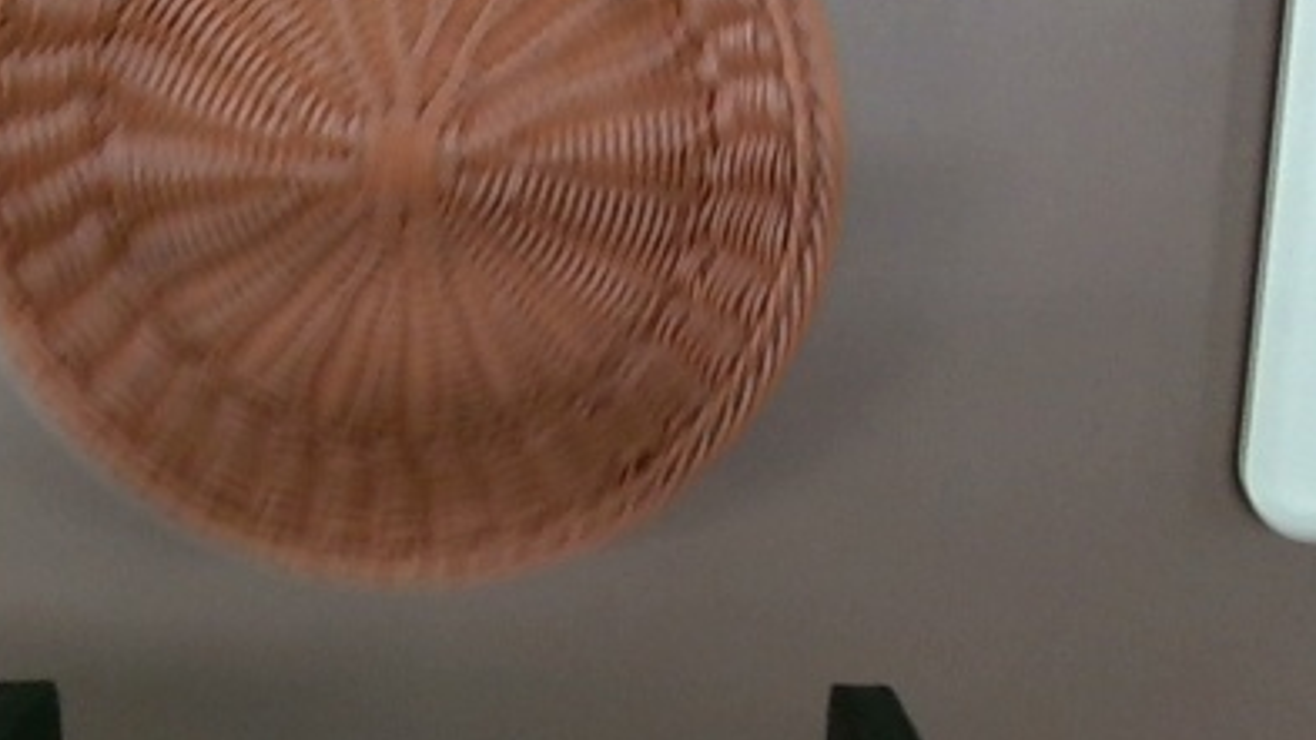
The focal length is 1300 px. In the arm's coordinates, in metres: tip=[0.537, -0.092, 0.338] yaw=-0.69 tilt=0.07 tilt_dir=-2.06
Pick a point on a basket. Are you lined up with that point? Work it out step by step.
Basket: at (393, 138)
Going straight down, the gripper lands at: (500, 229)
Gap right in the image ~ -0.037 m
Gap up in the image ~ 0.034 m
Image right, in the arm's axes = (cos(yaw), sin(yaw)) = (cos(-0.69), sin(-0.69)) = (0.771, -0.637)
Image up, in the arm's axes = (-sin(yaw), cos(yaw)) = (0.637, 0.771)
Move = gap right * image right + gap up * image up = -0.037 * (0.771, -0.637) + 0.034 * (0.637, 0.771) = (-0.007, 0.050) m
New position = tip + move = (0.537, -0.092) + (-0.007, 0.050) = (0.530, -0.042) m
Distance to move = sqrt((-0.007)**2 + 0.050**2) = 0.050 m
Lined up (within 0.02 m)? 0.050 >= 0.02, so no
